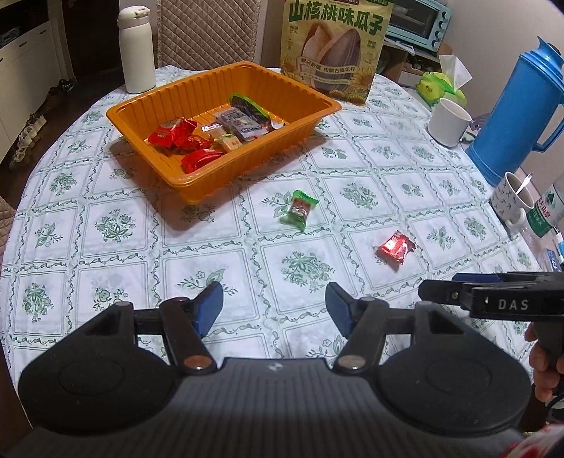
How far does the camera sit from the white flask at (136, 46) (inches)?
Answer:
Somewhere near 14.3 in.
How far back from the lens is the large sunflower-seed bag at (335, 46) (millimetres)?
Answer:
I'd estimate 400 mm.
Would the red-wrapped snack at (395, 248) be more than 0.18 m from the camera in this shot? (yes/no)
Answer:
yes
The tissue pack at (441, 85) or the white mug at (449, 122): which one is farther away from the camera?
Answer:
That's the tissue pack.
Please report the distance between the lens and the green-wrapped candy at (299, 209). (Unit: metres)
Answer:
It's roughly 0.290 m from the lens.
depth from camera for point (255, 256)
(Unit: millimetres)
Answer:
I'd say 264 mm.
